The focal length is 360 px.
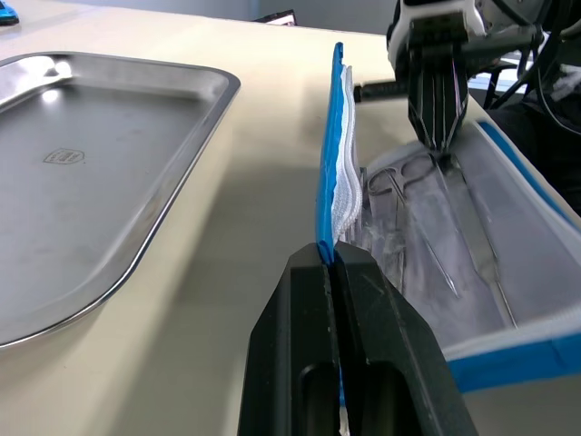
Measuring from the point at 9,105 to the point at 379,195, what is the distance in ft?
1.01

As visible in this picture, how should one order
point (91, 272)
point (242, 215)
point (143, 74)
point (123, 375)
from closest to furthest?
point (123, 375) → point (91, 272) → point (242, 215) → point (143, 74)

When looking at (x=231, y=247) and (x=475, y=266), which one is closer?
(x=475, y=266)

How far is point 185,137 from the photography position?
0.28 m

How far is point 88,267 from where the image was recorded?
0.17 metres

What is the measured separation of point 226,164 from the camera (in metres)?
0.25

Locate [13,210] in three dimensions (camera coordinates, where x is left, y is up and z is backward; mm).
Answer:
(156, 5, -195)

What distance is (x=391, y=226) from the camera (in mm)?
177

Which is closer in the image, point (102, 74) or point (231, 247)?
point (231, 247)

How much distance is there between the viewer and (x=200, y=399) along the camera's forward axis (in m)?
0.13

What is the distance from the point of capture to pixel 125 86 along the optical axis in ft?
1.11

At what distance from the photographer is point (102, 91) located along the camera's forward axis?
33.4 centimetres

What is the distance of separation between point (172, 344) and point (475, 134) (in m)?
0.21

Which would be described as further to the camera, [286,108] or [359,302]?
[286,108]

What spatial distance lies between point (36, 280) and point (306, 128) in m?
0.22

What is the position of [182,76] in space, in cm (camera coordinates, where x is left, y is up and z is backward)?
(10.3, 13.3, -33.0)

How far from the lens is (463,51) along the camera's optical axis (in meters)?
0.22

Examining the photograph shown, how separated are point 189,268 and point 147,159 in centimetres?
11.1

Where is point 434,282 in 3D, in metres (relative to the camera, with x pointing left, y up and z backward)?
(-0.060, -0.027, -0.149)

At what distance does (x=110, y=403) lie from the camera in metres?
0.12

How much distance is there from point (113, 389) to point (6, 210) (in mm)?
133

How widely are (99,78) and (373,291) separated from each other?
14.49 inches

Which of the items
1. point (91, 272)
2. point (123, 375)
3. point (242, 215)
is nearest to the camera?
point (123, 375)
